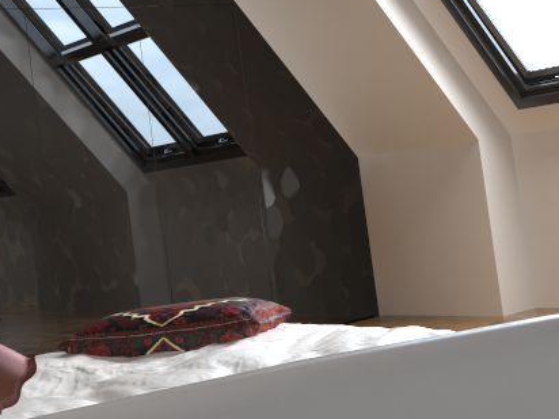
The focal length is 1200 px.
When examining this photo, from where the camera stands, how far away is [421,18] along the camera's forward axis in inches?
257

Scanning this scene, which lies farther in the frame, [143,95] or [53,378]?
[143,95]

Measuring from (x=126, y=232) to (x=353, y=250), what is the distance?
157 centimetres

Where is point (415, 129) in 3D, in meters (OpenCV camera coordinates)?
(0.80, -0.47, 7.02)

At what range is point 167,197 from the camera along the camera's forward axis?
683 cm

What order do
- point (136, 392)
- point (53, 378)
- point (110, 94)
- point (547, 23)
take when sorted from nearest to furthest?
point (136, 392)
point (53, 378)
point (547, 23)
point (110, 94)

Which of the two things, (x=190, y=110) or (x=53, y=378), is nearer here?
(x=53, y=378)

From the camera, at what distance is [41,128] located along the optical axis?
642 centimetres

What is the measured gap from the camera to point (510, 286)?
6.80 m

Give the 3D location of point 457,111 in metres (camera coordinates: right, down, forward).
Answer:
(1.00, -0.54, 6.65)

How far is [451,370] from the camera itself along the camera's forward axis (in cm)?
21

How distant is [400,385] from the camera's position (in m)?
0.20

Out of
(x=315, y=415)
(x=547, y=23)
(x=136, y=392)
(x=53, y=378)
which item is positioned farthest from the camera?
(x=547, y=23)

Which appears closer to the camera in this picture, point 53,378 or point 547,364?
point 547,364

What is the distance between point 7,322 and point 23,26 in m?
1.53

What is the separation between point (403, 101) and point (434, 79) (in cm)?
36

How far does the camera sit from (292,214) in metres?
7.31

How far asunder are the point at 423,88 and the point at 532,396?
258 inches

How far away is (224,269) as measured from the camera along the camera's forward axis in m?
7.01

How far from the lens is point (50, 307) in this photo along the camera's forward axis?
6402 millimetres

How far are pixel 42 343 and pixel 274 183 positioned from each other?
1691mm

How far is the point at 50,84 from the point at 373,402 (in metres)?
6.41

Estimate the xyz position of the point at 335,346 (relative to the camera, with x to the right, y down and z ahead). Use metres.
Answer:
(0.18, 0.42, 3.76)
